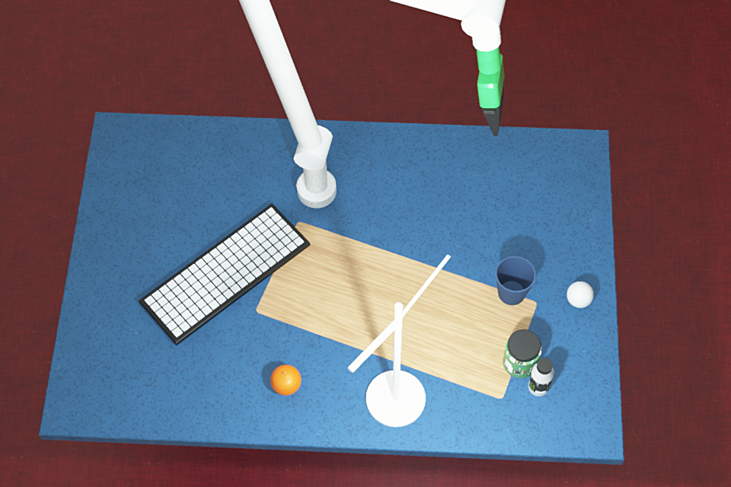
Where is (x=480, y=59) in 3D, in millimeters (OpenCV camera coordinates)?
(206, -329, 2335)

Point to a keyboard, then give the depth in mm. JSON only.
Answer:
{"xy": [224, 274], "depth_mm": 2746}

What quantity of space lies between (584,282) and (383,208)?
0.465 meters

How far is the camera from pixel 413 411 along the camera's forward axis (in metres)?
2.601

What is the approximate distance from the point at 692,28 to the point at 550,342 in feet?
5.035

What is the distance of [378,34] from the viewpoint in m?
3.834

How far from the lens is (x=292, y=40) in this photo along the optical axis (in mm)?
3826

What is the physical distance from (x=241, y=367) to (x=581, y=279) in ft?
2.417

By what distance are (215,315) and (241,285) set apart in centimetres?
8.3

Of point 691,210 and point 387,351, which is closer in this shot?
point 387,351

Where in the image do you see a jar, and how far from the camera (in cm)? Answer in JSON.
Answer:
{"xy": [521, 353], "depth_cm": 256.9}

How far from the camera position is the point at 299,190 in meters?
2.821

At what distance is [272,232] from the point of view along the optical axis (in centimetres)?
279.6

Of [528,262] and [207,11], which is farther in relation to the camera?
[207,11]

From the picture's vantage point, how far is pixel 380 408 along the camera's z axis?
102.56 inches

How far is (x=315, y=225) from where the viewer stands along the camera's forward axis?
2.819 meters

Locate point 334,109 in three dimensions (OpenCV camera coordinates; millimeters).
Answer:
(-88, -380, 3710)

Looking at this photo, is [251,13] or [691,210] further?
[691,210]

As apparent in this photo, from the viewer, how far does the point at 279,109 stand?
12.181 feet
